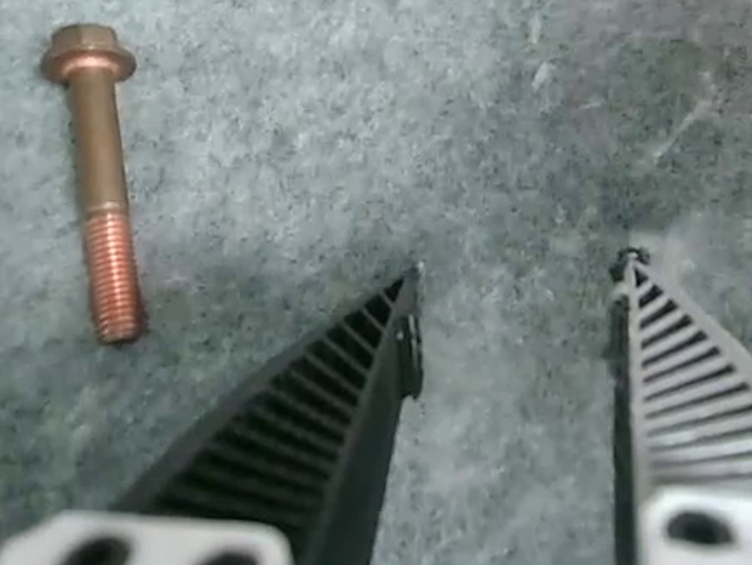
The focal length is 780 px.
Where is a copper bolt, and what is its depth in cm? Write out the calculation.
Position in the image: (84, 58)
Edge pixels: (86, 24), (97, 333)
Size in the image = sqrt((97 - 86)^2 + (333 - 24)^2) = 309 px
Actual size: about 7.2 cm
Depth = focal length * actual size / size in the image = 780 * 7.2 / 309 = 18.2 cm
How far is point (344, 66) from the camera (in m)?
0.198
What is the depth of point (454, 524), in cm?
15.7
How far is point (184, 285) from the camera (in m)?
0.174
